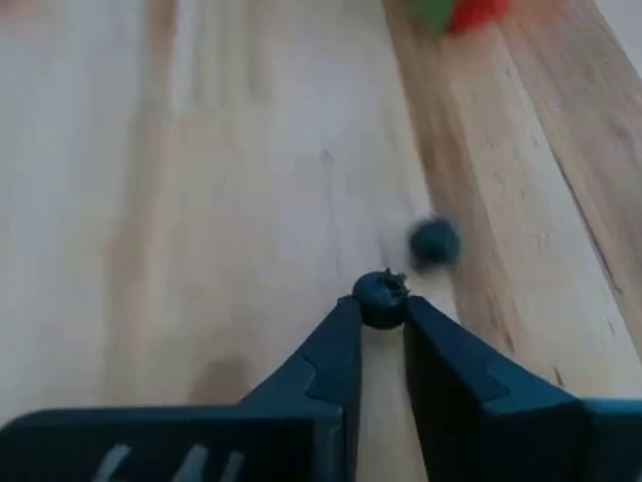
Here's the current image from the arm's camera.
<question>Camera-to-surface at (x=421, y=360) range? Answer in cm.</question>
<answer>approximately 8.4 cm</answer>
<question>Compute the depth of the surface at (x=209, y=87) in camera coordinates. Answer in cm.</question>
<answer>approximately 16.6 cm</answer>
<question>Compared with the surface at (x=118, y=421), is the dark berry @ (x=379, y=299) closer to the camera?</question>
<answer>no</answer>
